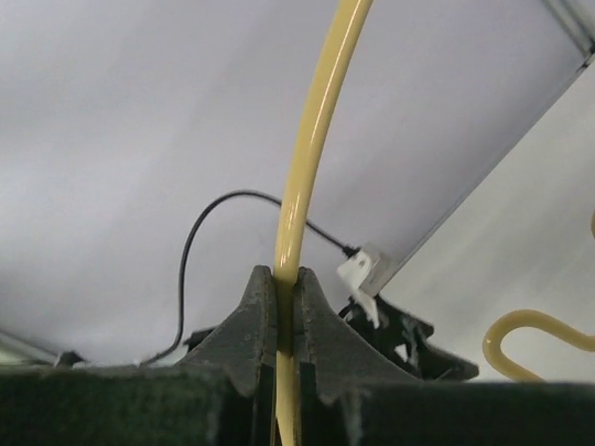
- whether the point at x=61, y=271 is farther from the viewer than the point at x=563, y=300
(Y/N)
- Y
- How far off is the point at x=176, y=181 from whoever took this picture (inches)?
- 31.0 inches
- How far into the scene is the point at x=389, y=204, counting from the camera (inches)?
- 34.7 inches
